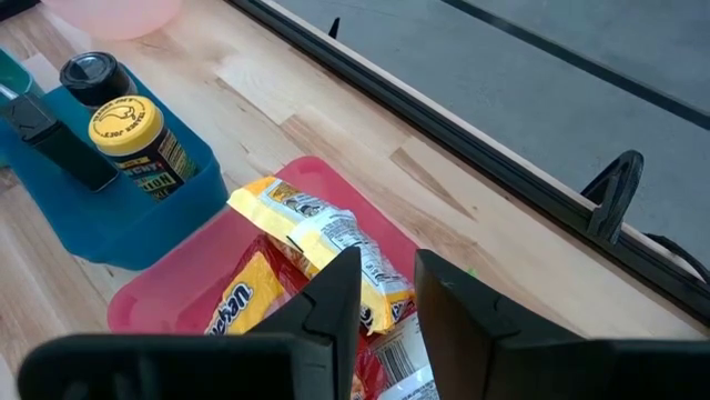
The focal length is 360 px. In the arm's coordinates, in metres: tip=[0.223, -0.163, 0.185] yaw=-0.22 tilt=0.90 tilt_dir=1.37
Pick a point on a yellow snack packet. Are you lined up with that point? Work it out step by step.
Yellow snack packet: pixel (322, 240)
Where the gripper would land if lowered vertically: (381, 326)
Gap right in the picture ≈ -0.031 m
Gap up in the picture ≈ 0.044 m
Picture right, in the arm's axes = (cos(yaw), sin(yaw)) = (cos(-0.22), sin(-0.22)) = (0.976, -0.218)
Picture up, in the arm's axes = (-sin(yaw), cos(yaw)) = (0.218, 0.976)
Move = gap right · picture right + gap up · picture up = -0.031 · (0.976, -0.218) + 0.044 · (0.218, 0.976) = (-0.021, 0.050) m
New position = tip + move = (0.223, -0.163) + (-0.021, 0.050) = (0.202, -0.113) m
Distance to move = √((-0.021)² + 0.050²) = 0.054 m
Lined up (within 0.02 m)? 0.054 ≥ 0.02, so no
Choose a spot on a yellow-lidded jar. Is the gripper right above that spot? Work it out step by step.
Yellow-lidded jar: pixel (131, 140)
Where the gripper would land if lowered vertically: (381, 326)
Gap right in the picture ≈ -0.172 m
Gap up in the picture ≈ 0.127 m
Picture right, in the arm's axes = (cos(yaw), sin(yaw)) = (cos(-0.22), sin(-0.22)) = (0.976, -0.218)
Picture up, in the arm's axes = (-sin(yaw), cos(yaw)) = (0.218, 0.976)
Move = gap right · picture right + gap up · picture up = -0.172 · (0.976, -0.218) + 0.127 · (0.218, 0.976) = (-0.140, 0.161) m
New position = tip + move = (0.223, -0.163) + (-0.140, 0.161) = (0.083, -0.002) m
Distance to move = √((-0.140)² + 0.161²) = 0.213 m
Lined up (within 0.02 m)? 0.213 ≥ 0.02, so no
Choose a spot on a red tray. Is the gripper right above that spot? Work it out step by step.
Red tray: pixel (166, 295)
Where the gripper would land if lowered vertically: (381, 326)
Gap right in the picture ≈ -0.162 m
Gap up in the picture ≈ 0.040 m
Picture right, in the arm's axes = (cos(yaw), sin(yaw)) = (cos(-0.22), sin(-0.22)) = (0.976, -0.218)
Picture up, in the arm's axes = (-sin(yaw), cos(yaw)) = (0.218, 0.976)
Move = gap right · picture right + gap up · picture up = -0.162 · (0.976, -0.218) + 0.040 · (0.218, 0.976) = (-0.149, 0.074) m
New position = tip + move = (0.223, -0.163) + (-0.149, 0.074) = (0.074, -0.089) m
Distance to move = √((-0.149)² + 0.074²) = 0.166 m
Lined up (within 0.02 m)? 0.166 ≥ 0.02, so no
